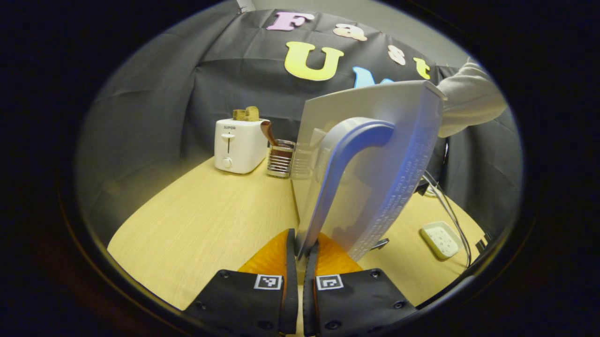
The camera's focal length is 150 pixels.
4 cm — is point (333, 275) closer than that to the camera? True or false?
False.
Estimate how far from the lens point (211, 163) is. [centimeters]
Somewhere near 47.9 cm.
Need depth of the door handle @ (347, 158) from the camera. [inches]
3.0 in from the camera.
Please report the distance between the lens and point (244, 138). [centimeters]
Point (244, 138) sits about 39.0 cm away.
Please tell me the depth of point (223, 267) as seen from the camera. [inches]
6.0 in or so.
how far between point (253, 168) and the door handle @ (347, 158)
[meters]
I'd say 0.438 m.
